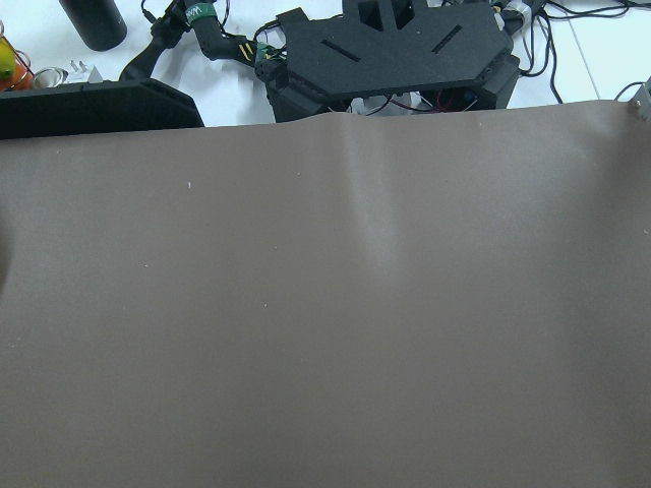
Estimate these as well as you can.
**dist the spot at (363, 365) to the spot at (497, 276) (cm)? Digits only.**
14.5

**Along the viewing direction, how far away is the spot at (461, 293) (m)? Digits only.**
0.419

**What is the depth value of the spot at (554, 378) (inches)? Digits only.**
15.0

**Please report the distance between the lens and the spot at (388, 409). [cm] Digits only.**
37.9

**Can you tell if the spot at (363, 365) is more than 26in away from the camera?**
no

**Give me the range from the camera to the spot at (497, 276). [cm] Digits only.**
42.3

